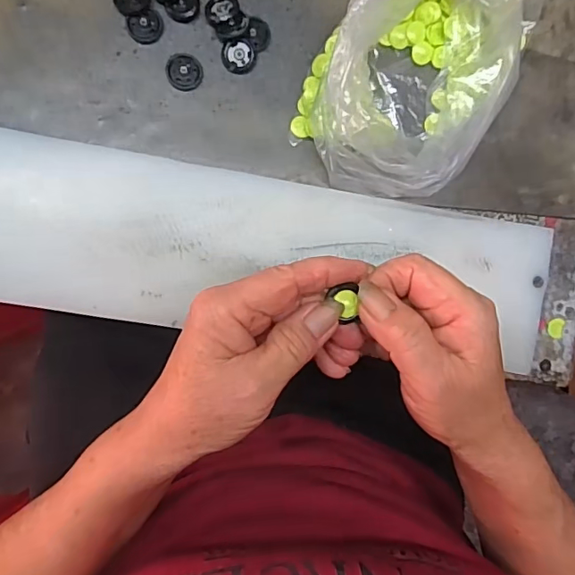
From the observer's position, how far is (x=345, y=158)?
0.942 ft

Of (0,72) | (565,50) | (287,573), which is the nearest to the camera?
(287,573)

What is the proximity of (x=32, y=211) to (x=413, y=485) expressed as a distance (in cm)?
30.3

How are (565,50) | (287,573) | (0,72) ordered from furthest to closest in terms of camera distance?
(565,50), (0,72), (287,573)

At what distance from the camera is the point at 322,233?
0.296 meters

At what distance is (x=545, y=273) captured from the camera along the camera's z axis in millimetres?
315

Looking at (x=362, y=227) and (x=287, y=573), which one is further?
(x=362, y=227)

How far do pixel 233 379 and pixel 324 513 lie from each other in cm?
14.0

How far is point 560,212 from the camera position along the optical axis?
320 mm

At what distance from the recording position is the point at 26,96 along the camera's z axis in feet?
0.918

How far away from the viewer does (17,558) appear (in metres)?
0.233

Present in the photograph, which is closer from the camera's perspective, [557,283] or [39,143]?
[39,143]

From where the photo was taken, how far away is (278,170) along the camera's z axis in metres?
0.298

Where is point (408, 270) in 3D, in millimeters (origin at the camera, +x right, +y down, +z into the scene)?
(57, -8, 235)

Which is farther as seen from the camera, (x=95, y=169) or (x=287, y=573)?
(x=95, y=169)

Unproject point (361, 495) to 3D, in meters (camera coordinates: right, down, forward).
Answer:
(0.047, 0.131, 0.317)

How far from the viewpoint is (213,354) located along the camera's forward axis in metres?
0.214

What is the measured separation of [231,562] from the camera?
237mm

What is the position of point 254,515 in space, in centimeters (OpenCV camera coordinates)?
(-1.9, 13.6, 29.8)

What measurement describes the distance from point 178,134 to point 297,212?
0.270 feet

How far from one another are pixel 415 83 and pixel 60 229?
227 millimetres

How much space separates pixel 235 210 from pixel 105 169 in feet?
0.248

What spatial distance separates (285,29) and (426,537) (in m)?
0.311
